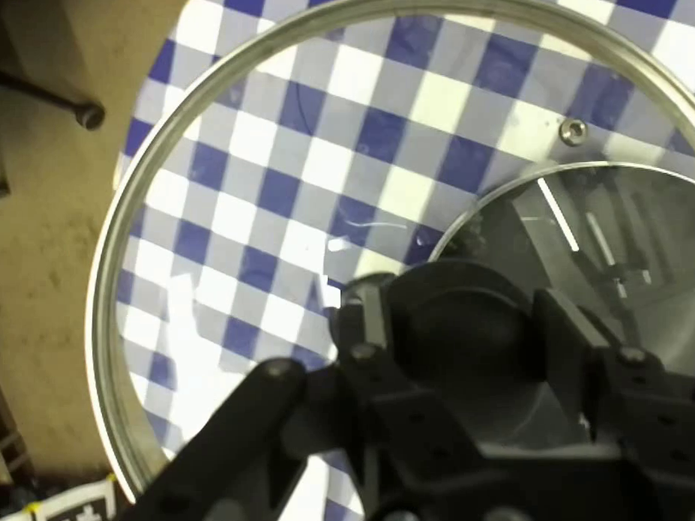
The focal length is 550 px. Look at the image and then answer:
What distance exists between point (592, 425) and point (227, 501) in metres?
0.086

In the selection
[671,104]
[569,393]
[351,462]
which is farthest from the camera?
[671,104]

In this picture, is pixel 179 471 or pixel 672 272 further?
pixel 672 272

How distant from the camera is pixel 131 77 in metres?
1.536

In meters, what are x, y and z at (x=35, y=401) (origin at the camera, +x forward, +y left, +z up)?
(2.078, 1.164, -0.527)

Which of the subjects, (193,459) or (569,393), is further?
(569,393)

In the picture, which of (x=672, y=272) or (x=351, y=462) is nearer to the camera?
(x=351, y=462)

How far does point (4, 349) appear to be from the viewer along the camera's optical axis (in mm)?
2048

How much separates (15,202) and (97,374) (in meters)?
1.904

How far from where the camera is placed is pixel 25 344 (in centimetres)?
200.7

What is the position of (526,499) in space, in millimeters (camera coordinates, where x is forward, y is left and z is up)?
(76, -25, -33)

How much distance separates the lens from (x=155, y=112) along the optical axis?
1.877ft

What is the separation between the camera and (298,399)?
0.111 meters

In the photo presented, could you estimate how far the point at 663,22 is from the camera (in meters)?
0.409

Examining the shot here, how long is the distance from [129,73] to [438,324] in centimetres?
161.1

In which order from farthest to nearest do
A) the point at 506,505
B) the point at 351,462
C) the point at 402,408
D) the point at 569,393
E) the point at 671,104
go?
1. the point at 671,104
2. the point at 569,393
3. the point at 351,462
4. the point at 402,408
5. the point at 506,505

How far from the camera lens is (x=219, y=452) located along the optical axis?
93 millimetres

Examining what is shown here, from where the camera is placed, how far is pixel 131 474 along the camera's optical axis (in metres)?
0.211

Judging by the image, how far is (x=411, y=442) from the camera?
90 mm

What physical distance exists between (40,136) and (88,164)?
7.15 inches

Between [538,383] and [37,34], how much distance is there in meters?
1.844

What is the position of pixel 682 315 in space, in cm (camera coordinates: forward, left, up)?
(20.3, -12.5, -2.1)

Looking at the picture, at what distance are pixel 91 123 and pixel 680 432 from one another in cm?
175.7
